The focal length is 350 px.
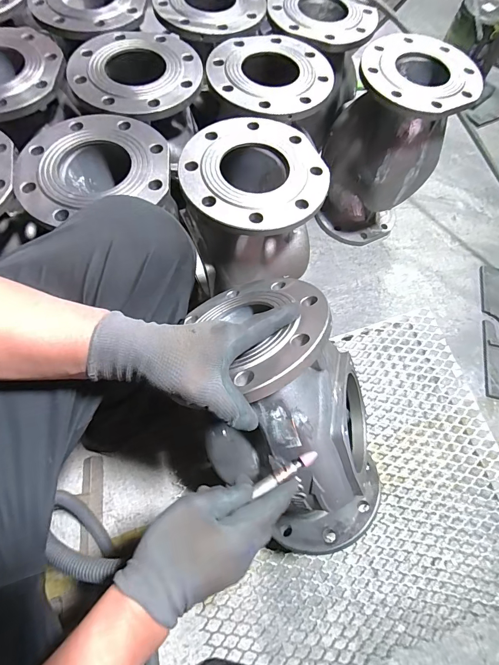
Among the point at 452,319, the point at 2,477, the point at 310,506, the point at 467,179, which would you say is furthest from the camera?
the point at 467,179

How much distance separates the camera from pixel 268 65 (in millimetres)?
592

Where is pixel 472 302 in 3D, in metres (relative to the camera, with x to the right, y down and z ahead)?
(0.545, -0.073, 0.855)

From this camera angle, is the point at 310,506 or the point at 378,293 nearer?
the point at 310,506

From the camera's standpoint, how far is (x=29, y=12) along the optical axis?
1.991ft

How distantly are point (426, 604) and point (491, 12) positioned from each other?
4.999 ft

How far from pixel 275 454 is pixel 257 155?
1.395ft

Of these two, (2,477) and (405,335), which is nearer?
(2,477)

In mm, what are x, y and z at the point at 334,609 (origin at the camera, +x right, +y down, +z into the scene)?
(147, 480, 606)

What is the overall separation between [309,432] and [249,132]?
445mm

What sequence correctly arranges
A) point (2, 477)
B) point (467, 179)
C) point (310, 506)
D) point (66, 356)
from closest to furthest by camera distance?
point (66, 356), point (2, 477), point (310, 506), point (467, 179)

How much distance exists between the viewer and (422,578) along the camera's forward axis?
62.6 cm

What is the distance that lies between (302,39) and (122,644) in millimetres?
860

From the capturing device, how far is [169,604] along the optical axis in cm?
27.6

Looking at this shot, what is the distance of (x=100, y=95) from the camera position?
0.54 m

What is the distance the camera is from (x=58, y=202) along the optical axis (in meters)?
0.46

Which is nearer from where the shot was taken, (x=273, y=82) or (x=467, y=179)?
(x=273, y=82)

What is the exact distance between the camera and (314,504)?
41.6 cm

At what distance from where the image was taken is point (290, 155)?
51.8cm

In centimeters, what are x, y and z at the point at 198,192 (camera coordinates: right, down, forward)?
(-7.0, -19.0, 47.4)

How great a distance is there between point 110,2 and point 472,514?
1.14 metres

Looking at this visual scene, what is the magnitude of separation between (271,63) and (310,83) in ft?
0.26

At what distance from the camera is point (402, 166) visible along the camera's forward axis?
2.259 feet
